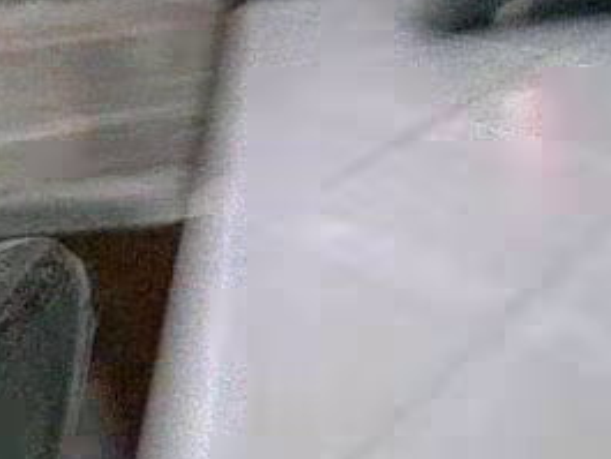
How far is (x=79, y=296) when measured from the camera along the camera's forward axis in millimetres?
96

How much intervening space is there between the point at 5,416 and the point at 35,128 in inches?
15.88

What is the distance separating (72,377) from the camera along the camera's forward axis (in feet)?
0.307

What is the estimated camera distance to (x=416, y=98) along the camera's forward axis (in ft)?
1.526

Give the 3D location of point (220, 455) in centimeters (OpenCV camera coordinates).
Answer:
(-2.1, 5.6, 23.2)

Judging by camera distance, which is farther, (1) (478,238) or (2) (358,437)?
(1) (478,238)

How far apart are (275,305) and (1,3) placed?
51.4cm

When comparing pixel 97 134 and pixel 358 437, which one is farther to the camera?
pixel 97 134

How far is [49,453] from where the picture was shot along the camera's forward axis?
88 mm

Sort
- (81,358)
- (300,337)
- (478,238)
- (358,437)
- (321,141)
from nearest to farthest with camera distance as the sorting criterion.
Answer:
(81,358)
(358,437)
(300,337)
(478,238)
(321,141)

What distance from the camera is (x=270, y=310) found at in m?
0.294

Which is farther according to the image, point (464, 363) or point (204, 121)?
point (204, 121)

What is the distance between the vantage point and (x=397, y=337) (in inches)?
10.74

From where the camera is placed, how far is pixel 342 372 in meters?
0.259

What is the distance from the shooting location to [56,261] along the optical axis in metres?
0.092

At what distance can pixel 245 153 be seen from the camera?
42.0cm

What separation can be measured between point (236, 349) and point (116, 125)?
0.210 meters

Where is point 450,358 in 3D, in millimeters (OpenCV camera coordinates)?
(41, 36, 262)

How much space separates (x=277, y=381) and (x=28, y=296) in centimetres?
17.9

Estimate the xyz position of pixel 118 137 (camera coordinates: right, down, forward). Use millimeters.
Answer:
(-87, -43, 441)

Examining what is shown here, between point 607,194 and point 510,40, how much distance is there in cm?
21.4

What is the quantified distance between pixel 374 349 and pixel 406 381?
0.018m

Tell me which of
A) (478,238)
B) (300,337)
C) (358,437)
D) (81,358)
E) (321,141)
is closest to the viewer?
(81,358)
